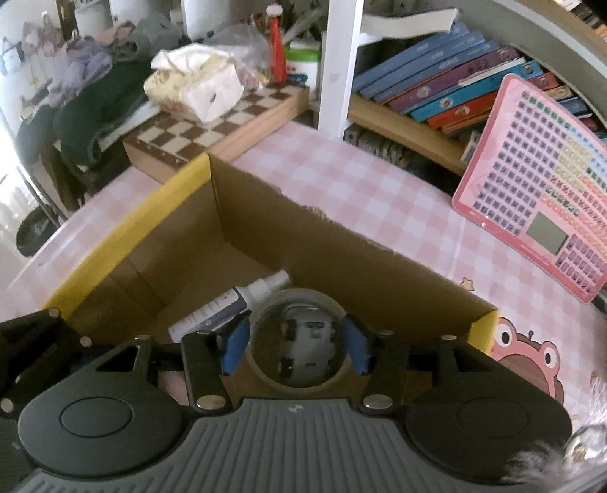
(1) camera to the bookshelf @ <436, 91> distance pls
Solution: About 34.2 cm from the camera.
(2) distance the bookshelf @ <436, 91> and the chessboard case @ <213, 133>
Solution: Estimated: 33.7 cm.
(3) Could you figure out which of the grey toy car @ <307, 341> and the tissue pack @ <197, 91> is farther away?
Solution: Probably the tissue pack.
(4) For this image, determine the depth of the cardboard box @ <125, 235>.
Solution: 16.9 cm or so.
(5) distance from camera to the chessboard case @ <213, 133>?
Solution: The chessboard case @ <213, 133> sits about 33.8 cm away.
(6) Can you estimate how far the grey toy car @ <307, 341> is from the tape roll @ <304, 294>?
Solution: Estimated: 3.8 cm.
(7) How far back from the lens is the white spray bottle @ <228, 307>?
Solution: It's about 22.5 cm away.
